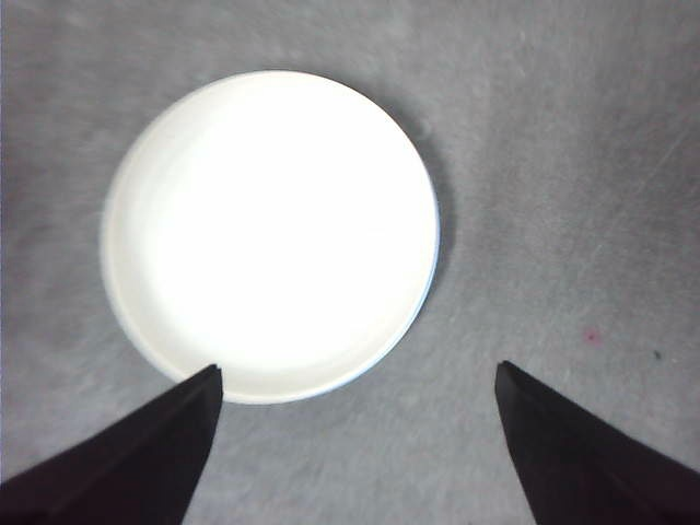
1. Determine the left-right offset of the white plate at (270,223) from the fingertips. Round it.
left 6 centimetres
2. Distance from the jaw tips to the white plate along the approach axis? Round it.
about 21 centimetres
